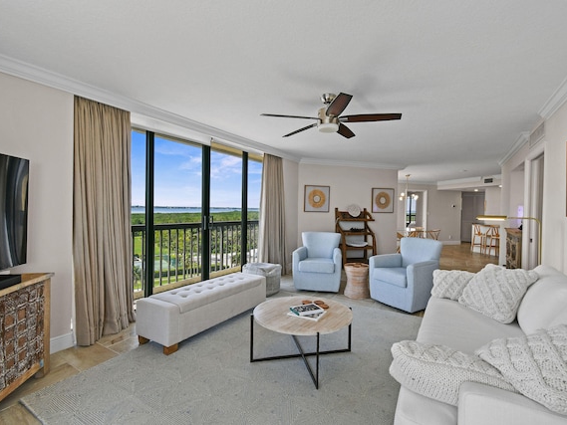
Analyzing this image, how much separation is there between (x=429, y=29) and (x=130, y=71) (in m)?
2.19

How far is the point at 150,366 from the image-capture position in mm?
2326

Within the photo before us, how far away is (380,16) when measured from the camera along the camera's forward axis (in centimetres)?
158

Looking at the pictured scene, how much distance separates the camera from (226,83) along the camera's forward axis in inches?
99.3

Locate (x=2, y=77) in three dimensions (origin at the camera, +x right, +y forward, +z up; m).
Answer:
(-2.13, 2.24, 1.03)

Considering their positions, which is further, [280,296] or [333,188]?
[333,188]

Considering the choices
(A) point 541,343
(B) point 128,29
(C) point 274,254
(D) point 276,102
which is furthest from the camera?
(C) point 274,254

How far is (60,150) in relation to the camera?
2580mm

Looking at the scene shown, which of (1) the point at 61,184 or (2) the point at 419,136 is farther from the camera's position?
(2) the point at 419,136

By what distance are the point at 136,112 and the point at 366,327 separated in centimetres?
335

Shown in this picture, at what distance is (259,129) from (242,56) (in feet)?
6.39

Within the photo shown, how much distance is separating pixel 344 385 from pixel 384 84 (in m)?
2.41

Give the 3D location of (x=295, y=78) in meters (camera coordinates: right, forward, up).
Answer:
(0.10, 2.37, 1.10)

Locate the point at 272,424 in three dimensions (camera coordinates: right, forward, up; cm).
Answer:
(-6, 171, -125)

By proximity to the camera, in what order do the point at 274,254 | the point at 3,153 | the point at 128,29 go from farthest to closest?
the point at 274,254, the point at 3,153, the point at 128,29

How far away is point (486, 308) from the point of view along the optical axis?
2.30 meters

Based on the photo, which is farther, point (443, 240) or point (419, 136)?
point (443, 240)

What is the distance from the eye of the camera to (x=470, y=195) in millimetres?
11217

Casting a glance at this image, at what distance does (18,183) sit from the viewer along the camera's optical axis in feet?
7.17

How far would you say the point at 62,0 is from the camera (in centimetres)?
156

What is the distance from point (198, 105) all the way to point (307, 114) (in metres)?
1.19

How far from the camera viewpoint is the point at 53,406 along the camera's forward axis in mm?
1878

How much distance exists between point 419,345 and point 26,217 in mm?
2835
